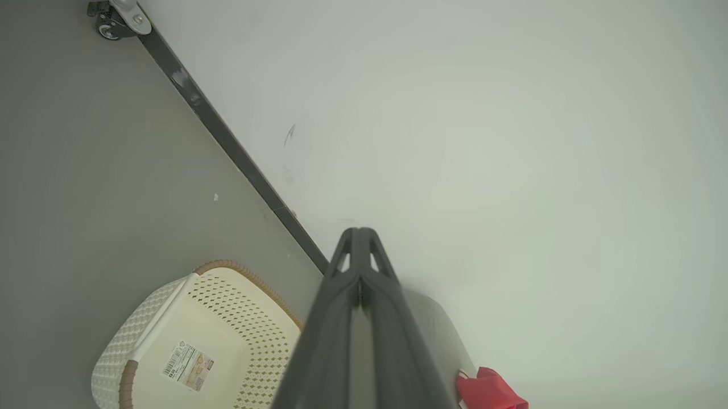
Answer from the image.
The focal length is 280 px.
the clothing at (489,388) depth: 0.542 m
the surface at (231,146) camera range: 0.645 m
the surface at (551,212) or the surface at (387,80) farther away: the surface at (551,212)
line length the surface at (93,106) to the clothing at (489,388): 0.886 m
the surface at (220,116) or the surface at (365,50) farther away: the surface at (220,116)
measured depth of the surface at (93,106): 0.438 m
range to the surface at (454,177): 0.606 m
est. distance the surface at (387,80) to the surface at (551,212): 0.456 m
